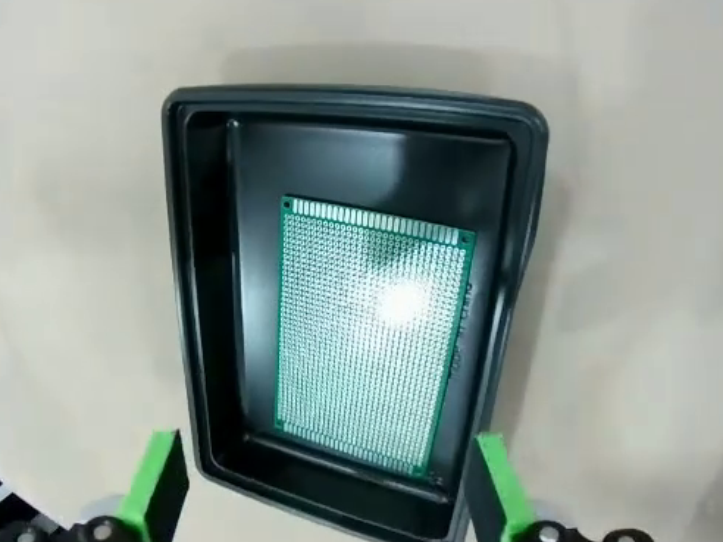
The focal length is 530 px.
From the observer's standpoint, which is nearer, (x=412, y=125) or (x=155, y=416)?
(x=412, y=125)

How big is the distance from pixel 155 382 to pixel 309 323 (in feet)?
0.379

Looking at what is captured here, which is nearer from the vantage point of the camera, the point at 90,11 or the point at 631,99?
the point at 631,99

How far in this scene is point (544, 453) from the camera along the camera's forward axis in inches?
8.27

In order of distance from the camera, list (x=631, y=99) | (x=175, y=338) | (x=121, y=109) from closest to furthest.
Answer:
(x=631, y=99) < (x=121, y=109) < (x=175, y=338)

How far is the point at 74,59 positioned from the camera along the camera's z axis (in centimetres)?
23.3

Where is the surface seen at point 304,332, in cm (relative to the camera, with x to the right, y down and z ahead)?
(-2.5, 2.7, 23.2)

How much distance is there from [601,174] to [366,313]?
0.109 metres

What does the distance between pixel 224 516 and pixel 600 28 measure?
1.065 ft

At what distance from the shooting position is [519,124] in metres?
0.145

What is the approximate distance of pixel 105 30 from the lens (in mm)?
221

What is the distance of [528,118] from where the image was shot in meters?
0.142

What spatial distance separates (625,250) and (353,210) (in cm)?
10.4

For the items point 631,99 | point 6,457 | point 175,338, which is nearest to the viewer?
point 631,99

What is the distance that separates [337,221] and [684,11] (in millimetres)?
155

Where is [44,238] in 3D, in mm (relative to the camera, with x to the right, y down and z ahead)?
(-192, -22, 281)

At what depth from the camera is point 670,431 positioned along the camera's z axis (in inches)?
7.34

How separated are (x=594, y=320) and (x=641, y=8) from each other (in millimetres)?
115

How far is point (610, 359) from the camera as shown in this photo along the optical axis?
0.188 meters

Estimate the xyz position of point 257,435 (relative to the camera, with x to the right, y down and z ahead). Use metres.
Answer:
(-0.054, 0.086, 0.262)

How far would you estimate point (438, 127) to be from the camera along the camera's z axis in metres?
0.174

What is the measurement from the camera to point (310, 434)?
0.251m

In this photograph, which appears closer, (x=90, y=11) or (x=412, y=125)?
(x=412, y=125)
